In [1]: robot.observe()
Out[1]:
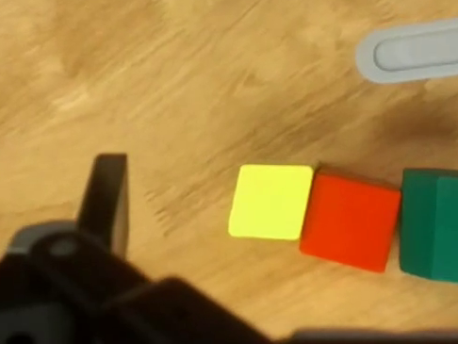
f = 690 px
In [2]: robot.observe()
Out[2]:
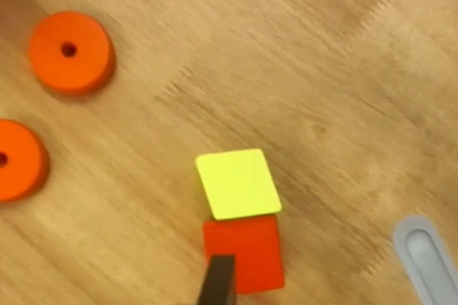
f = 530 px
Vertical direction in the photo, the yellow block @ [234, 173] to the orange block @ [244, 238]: down.
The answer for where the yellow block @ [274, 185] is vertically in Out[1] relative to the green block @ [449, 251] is up.
